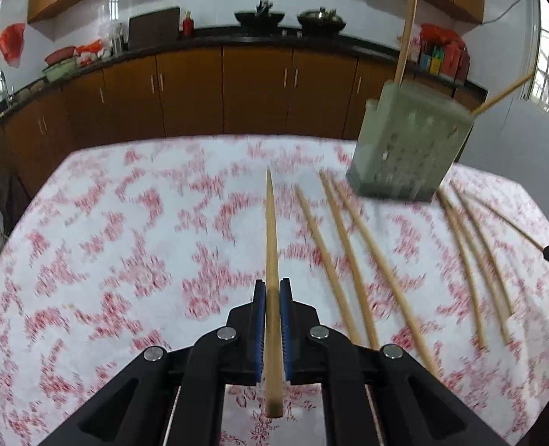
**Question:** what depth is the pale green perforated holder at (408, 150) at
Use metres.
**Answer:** ~0.224 m

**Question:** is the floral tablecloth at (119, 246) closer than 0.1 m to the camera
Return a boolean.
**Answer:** false

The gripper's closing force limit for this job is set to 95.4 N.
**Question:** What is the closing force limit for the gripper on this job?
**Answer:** The closing force limit is 95.4 N.

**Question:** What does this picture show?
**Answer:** It shows a black two-fingered gripper over a floral-covered table with wooden sticks and a pale green holder, in a kitchen.

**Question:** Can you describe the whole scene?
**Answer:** A table covered with a white cloth with a pink floral pattern has several long wooden sticks lying on it, and a pale green holder with more sticks in it stands towards the right. A black gripper reaches in from the bottom of the view, with one stick between its fingers. Behind the table are brown kitchen cabinets under a dark counter with pans and other kitchen items on it.

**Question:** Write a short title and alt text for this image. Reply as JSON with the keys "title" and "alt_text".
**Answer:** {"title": "Wooden sticks on a floral tablecloth", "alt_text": "A black gripper reaches over a table with a pink and white floral cloth, where several wooden sticks lie near a pale green holder, with kitchen cabinets behind."}

